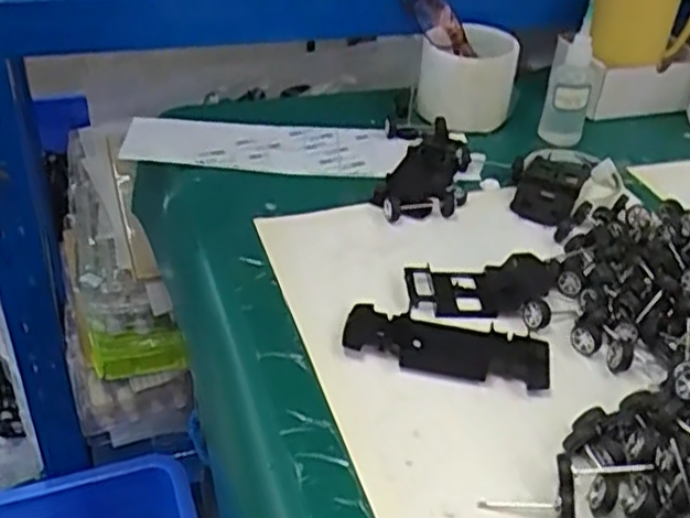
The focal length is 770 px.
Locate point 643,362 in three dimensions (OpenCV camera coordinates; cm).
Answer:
(18.6, 6.4, 47.6)

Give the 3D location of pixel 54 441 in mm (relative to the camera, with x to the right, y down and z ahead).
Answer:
(-363, 228, 973)

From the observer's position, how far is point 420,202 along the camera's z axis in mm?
594

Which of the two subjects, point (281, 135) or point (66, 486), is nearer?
point (281, 135)

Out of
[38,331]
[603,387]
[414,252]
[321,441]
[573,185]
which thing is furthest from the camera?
[38,331]

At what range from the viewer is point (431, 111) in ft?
2.31

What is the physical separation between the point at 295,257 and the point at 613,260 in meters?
0.22

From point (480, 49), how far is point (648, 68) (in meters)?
0.18

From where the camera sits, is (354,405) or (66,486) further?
(66,486)

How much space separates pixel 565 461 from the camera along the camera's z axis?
0.39 metres

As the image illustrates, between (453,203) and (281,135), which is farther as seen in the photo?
(281,135)

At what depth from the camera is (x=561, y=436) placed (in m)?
0.41

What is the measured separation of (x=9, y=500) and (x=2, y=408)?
282 mm

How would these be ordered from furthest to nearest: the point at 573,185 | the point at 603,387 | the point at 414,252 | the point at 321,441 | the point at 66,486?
1. the point at 66,486
2. the point at 573,185
3. the point at 414,252
4. the point at 603,387
5. the point at 321,441

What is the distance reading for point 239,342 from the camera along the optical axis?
0.48m

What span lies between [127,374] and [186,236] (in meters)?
0.29

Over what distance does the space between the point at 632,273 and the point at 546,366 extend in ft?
0.37

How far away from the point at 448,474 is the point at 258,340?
0.463ft

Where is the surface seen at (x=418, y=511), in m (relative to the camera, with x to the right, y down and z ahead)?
(0.036, 0.125, 0.381)

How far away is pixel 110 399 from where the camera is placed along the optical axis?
0.93 metres

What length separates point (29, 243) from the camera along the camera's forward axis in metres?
0.75

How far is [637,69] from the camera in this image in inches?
29.17

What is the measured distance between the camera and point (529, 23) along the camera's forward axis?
749mm
